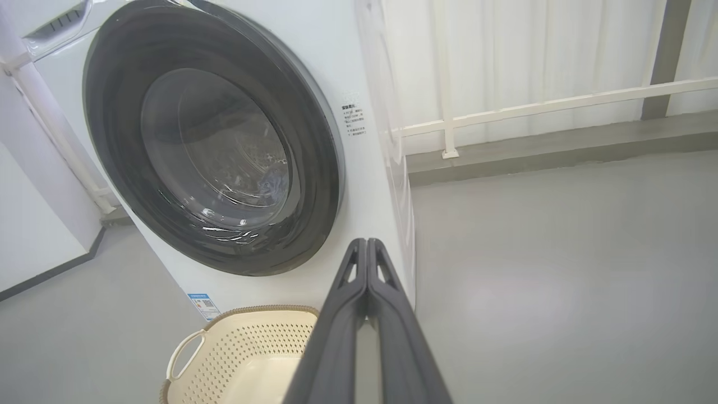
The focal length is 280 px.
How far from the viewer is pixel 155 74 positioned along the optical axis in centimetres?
43.0

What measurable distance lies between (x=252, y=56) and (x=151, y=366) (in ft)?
2.687

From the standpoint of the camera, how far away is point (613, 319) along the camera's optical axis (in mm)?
548

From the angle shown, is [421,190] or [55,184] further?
[55,184]

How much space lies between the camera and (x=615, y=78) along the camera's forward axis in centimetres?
113.5

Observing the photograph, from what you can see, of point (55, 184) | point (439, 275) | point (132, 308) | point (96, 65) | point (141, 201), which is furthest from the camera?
point (55, 184)

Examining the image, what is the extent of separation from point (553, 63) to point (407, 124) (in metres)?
0.671

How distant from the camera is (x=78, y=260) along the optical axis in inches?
57.54

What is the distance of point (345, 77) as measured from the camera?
0.390 metres

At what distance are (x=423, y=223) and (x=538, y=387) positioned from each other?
24.54 inches

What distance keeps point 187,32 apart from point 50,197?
1.756 metres

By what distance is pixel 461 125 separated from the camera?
128.8cm

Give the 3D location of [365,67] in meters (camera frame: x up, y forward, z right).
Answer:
(0.221, 0.381, 0.011)

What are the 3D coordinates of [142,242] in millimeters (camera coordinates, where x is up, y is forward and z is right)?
(-91, 1477, -1169)

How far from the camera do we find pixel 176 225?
57.4cm

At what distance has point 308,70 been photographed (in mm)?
401

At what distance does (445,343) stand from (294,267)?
0.363 m

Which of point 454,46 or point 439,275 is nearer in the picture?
point 439,275

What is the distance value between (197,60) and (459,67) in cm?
118.6

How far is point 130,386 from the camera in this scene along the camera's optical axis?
2.245ft

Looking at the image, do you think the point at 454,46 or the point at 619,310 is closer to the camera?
the point at 619,310

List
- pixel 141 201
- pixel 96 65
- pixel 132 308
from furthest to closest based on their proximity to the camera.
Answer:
pixel 132 308 > pixel 141 201 > pixel 96 65

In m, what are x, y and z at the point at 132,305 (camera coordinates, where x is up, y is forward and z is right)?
(-0.296, 0.997, -0.831)
